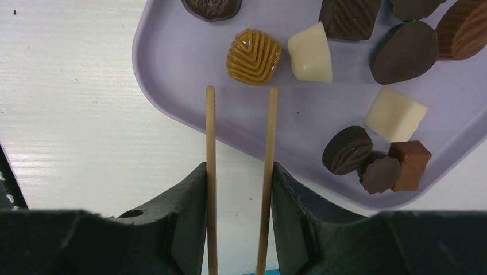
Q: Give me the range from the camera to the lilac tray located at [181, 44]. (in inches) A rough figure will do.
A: 5 inches
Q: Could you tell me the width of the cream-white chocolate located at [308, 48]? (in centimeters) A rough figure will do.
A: 2 centimeters
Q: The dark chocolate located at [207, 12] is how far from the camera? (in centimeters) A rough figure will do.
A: 12 centimeters
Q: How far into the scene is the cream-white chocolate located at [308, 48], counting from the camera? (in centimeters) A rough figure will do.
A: 12 centimeters
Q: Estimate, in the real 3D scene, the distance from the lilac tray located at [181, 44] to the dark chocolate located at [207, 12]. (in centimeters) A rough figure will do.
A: 3 centimeters
